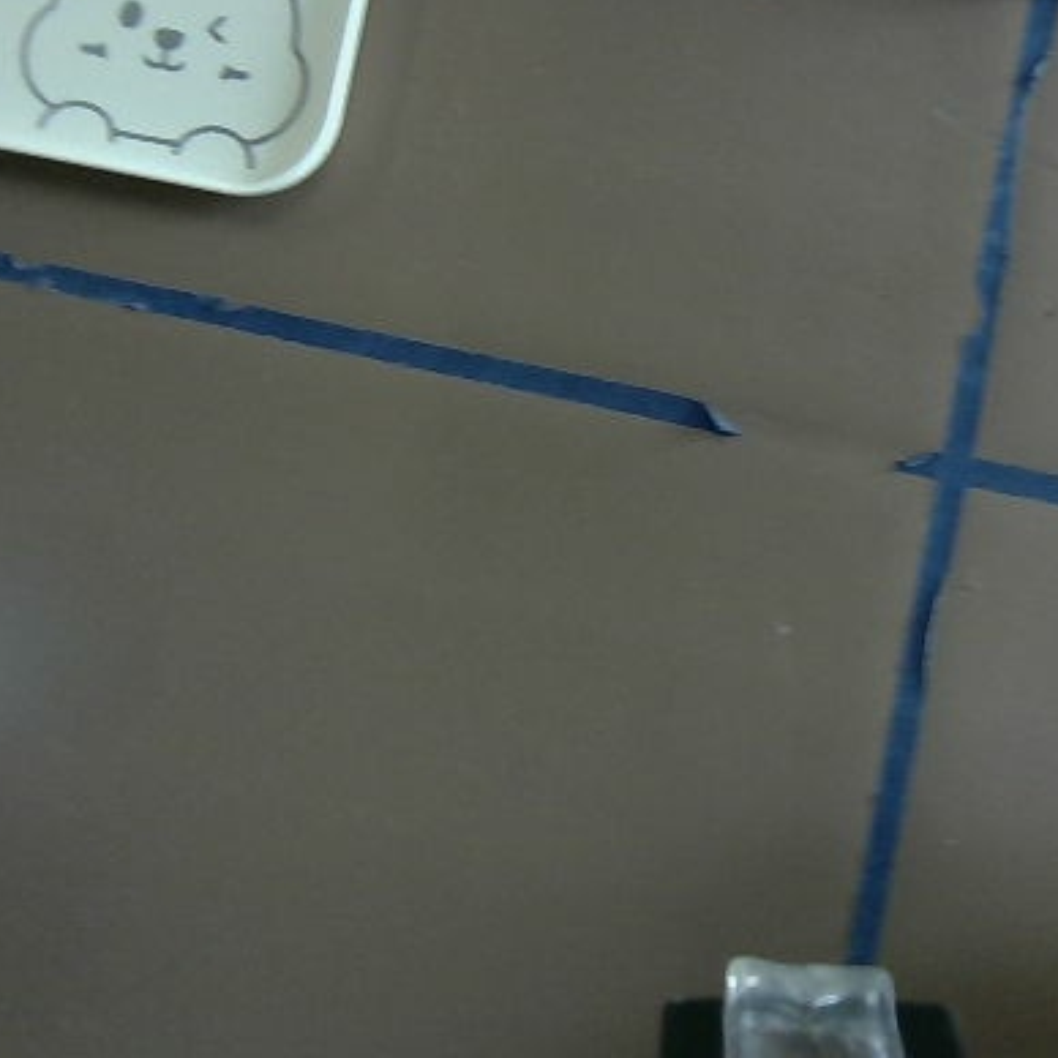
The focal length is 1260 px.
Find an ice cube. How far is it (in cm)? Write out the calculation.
Pixel: (813, 1015)
Edges: (723, 1007), (895, 1007)
Size in pixels = 895 - 723 = 172 px
Physical size ≈ 2.0 cm
Depth = focal length · physical size / size in pixels = 1260 · 2.0 / 172 = 14.7 cm
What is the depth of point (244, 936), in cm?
43.5
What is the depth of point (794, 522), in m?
0.426
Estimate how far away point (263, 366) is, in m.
0.451
